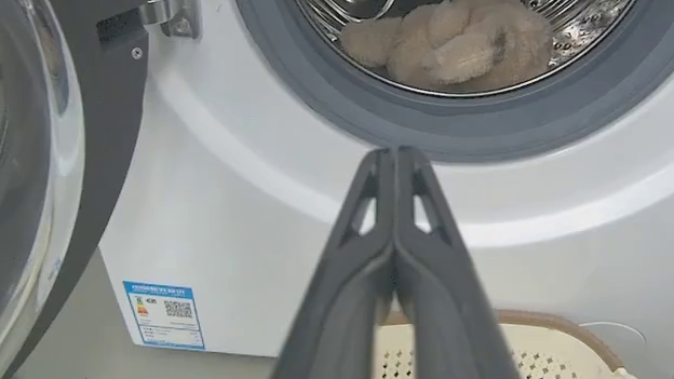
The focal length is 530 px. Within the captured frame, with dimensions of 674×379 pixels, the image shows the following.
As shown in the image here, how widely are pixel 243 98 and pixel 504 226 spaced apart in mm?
247

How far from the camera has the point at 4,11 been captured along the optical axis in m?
0.201

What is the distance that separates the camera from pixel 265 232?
0.486 metres

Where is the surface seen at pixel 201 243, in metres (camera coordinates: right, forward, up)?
(-0.122, 0.504, -0.047)

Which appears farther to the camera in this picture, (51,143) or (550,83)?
(550,83)

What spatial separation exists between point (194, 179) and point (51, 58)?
0.249m

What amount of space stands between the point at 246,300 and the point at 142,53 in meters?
0.292

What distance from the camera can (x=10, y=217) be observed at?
0.900 ft

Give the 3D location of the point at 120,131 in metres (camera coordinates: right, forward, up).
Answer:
(-0.136, 0.349, 0.038)

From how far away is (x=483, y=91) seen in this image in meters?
0.477

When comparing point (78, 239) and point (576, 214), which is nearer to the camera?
point (78, 239)

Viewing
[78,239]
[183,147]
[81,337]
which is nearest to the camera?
[78,239]

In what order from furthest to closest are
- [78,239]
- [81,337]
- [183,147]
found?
1. [81,337]
2. [183,147]
3. [78,239]

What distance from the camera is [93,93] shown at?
317 millimetres

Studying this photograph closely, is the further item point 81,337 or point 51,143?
point 81,337

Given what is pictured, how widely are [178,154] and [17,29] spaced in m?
0.235

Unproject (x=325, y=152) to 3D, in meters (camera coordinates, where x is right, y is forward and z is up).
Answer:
(-0.011, 0.443, 0.031)

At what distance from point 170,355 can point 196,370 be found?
38 millimetres

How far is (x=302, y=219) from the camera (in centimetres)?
46.9

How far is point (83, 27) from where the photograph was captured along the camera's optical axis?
29.7 centimetres

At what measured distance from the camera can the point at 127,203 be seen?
1.581 ft

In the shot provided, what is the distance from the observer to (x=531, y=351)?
528 mm
